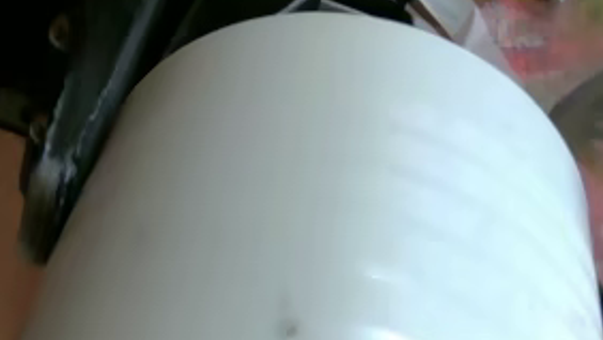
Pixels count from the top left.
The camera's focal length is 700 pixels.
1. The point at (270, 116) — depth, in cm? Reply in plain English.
It's 7.5 cm away.
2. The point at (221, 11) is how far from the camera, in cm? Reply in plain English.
14.1 cm, roughly.
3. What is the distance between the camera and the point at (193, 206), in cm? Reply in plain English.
It's 6.7 cm away.
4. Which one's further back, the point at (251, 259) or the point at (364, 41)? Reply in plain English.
The point at (364, 41) is farther.
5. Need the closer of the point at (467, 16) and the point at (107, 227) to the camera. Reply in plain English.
That would be the point at (107, 227).
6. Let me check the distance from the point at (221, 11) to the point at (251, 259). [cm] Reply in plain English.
Approximately 9.0 cm.
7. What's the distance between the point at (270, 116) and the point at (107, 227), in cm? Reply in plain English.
About 2.1 cm apart.
